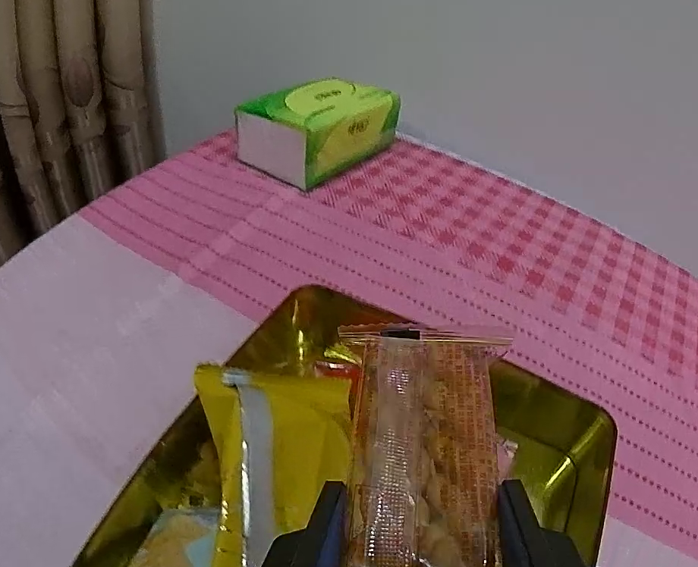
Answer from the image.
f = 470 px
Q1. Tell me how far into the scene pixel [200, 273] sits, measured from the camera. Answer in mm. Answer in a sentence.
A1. It's 325 mm away.

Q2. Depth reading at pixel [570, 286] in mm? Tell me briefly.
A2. Close to 338 mm.

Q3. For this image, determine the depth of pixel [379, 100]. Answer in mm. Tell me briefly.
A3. Estimated at 434 mm.

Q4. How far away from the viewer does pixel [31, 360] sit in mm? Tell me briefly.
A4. 261 mm, roughly.

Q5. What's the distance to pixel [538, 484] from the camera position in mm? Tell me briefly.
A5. 213 mm from the camera.

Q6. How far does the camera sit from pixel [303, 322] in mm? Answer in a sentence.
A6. It's about 250 mm away.

